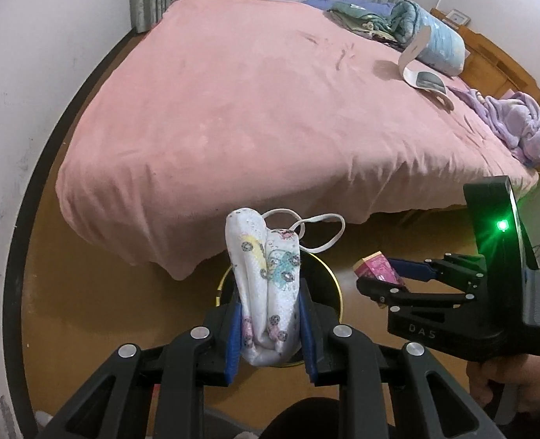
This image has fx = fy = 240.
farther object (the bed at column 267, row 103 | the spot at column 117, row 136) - The bed at column 267, row 103.
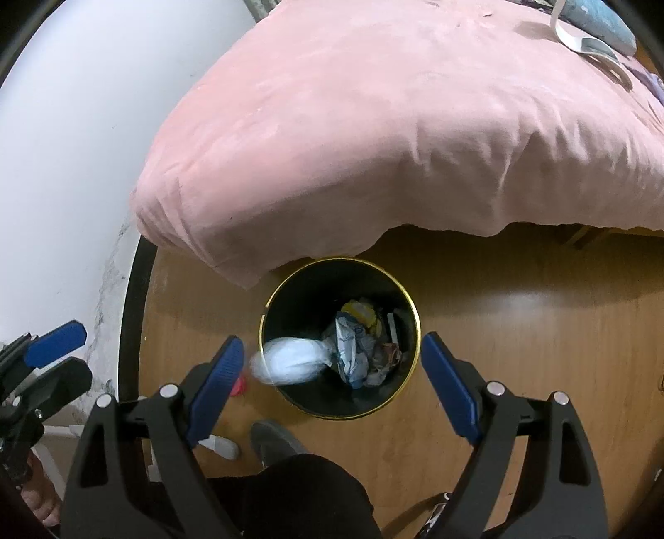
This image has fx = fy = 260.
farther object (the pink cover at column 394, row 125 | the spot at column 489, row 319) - The spot at column 489, row 319.
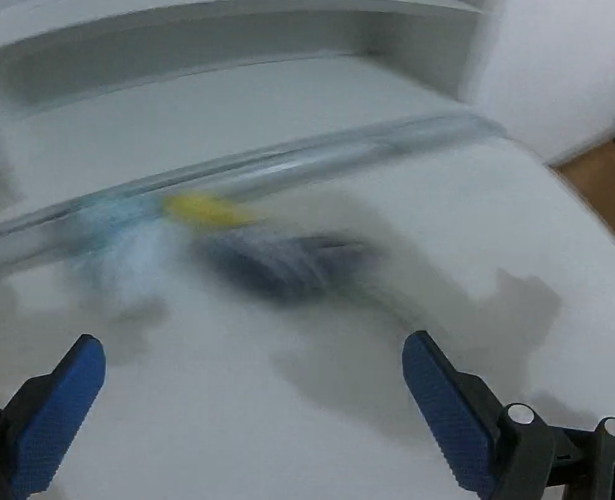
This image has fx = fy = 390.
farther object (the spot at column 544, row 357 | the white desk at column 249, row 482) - The spot at column 544, row 357.
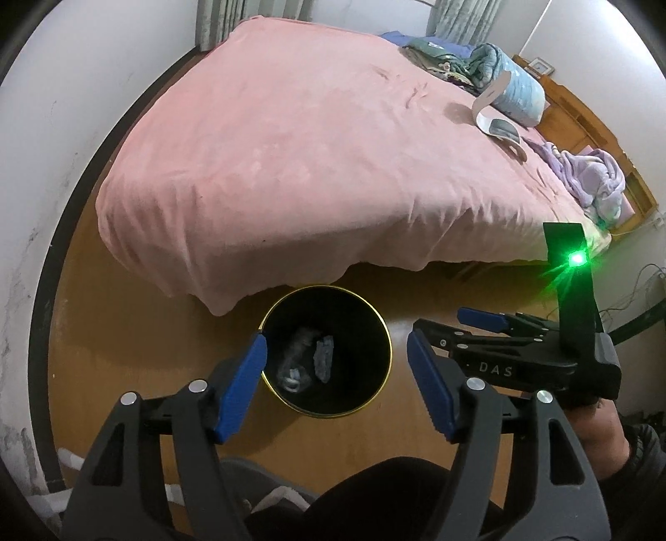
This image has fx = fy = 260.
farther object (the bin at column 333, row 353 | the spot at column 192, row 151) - The bin at column 333, row 353.
